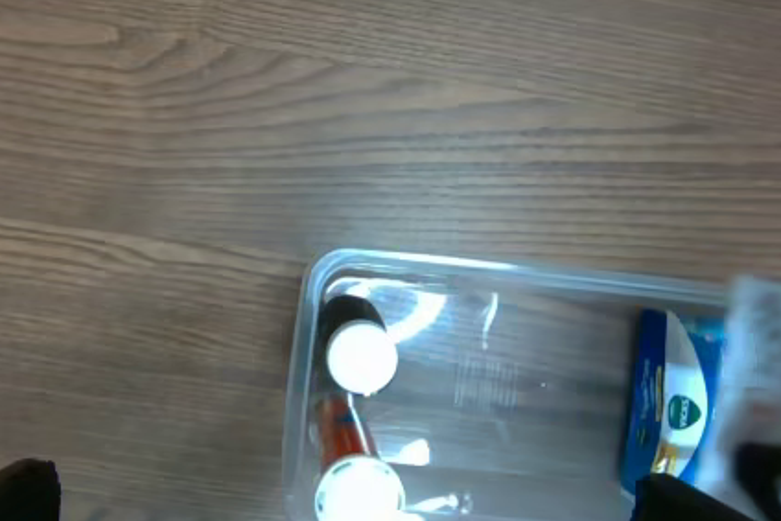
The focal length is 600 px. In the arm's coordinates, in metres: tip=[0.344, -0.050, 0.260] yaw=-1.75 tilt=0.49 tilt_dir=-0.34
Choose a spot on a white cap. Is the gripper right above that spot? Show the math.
White cap: pixel (360, 490)
Where the gripper would land: (302, 350)
Error right in the picture: about 0.014 m
Error up in the picture: about -0.025 m
Picture right, in the arm's axes = (cos(yaw), sin(yaw)) = (cos(-1.75), sin(-1.75)) = (-0.178, -0.984)
Picture up, in the arm's axes = (-sin(yaw), cos(yaw)) = (0.984, -0.178)
Move = error right * picture right + error up * picture up = 0.014 * (-0.178, -0.984) + (-0.025) * (0.984, -0.178) = (-0.027, -0.009) m
Target = tip + move = (0.344, -0.050) + (-0.027, -0.009) = (0.317, -0.059) m
Distance to move = sqrt((-0.027)^2 + (-0.009)^2) = 0.028 m
Lined up (within 0.02 m)? 0.028 >= 0.02, so no
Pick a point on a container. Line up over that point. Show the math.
Container: pixel (494, 420)
Where the gripper would land: (302, 350)
Error right in the picture: about 0.119 m
Error up in the picture: about -0.042 m
Picture right, in the arm's axes = (cos(yaw), sin(yaw)) = (cos(-1.75), sin(-1.75)) = (-0.178, -0.984)
Picture up, in the arm's axes = (-sin(yaw), cos(yaw)) = (0.984, -0.178)
Move = error right * picture right + error up * picture up = 0.119 * (-0.178, -0.984) + (-0.042) * (0.984, -0.178) = (-0.063, -0.110) m
Target = tip + move = (0.344, -0.050) + (-0.063, -0.110) = (0.281, -0.160) m
Distance to move = sqrt((-0.063)^2 + (-0.110)^2) = 0.127 m
Lined up before the move (within 0.02 m)? 0.127 >= 0.02, so no
